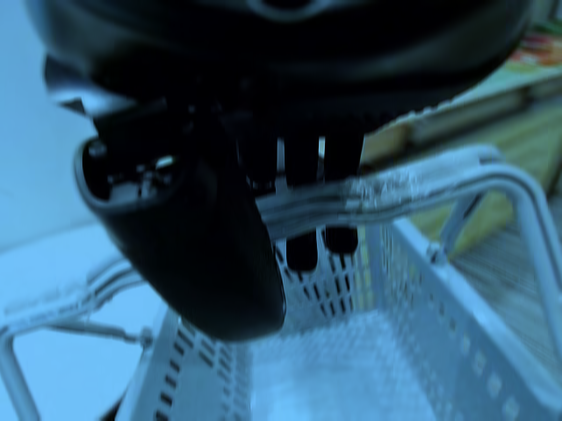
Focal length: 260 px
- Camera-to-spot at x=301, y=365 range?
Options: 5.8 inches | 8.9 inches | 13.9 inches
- 13.9 inches
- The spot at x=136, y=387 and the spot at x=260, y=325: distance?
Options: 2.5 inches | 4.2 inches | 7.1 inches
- 7.1 inches
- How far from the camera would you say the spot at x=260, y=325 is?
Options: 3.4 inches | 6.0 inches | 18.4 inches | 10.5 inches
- 3.4 inches
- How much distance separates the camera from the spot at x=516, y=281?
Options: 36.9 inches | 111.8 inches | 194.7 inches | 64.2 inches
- 36.9 inches
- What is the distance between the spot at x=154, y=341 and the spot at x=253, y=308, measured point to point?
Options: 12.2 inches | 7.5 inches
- 7.5 inches
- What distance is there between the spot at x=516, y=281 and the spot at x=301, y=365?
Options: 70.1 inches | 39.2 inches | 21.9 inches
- 39.2 inches
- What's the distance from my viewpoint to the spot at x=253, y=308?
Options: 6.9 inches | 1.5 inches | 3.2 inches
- 3.2 inches
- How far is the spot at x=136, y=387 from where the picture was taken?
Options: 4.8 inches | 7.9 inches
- 7.9 inches
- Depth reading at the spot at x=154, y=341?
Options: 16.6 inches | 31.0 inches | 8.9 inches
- 8.9 inches
